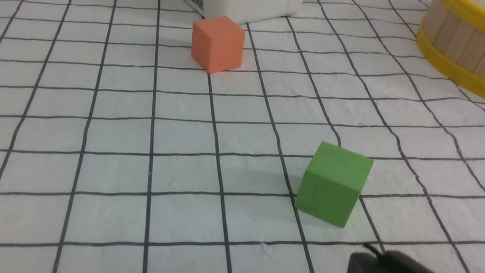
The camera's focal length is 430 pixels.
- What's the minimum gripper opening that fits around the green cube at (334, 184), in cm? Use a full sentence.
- Measured across, the green cube at (334, 184) comes to 3.7 cm.
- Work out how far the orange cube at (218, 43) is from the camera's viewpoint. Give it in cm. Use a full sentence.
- From the viewpoint of this photo, the orange cube at (218, 43) is 41.0 cm away.
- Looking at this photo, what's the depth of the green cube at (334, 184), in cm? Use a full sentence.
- The z-distance from the camera to the green cube at (334, 184) is 27.8 cm.
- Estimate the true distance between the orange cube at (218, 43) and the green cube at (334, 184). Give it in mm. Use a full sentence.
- The actual distance between the orange cube at (218, 43) and the green cube at (334, 184) is close to 200 mm.
